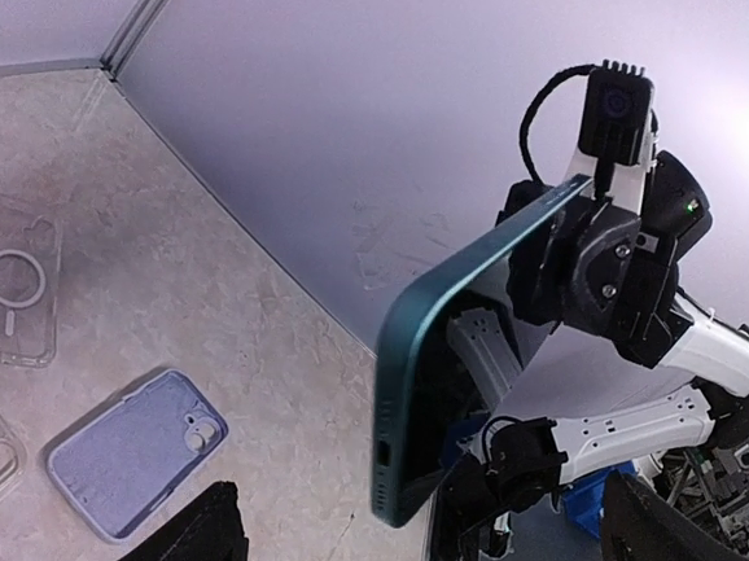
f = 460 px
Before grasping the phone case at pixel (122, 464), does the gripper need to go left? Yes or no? Yes.
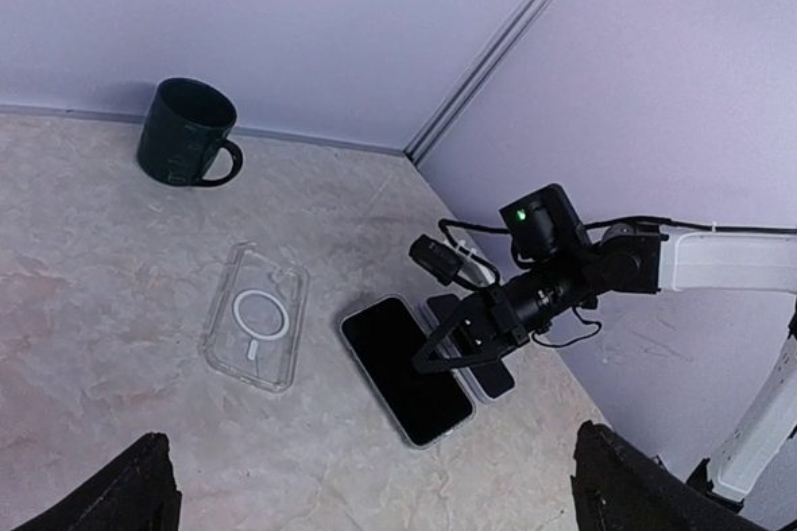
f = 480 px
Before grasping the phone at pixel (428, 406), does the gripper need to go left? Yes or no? No.
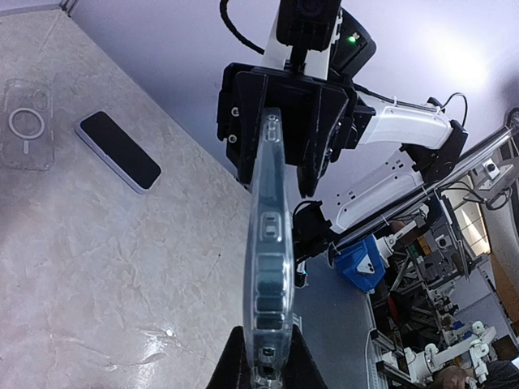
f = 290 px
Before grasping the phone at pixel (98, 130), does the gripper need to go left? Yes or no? Yes.
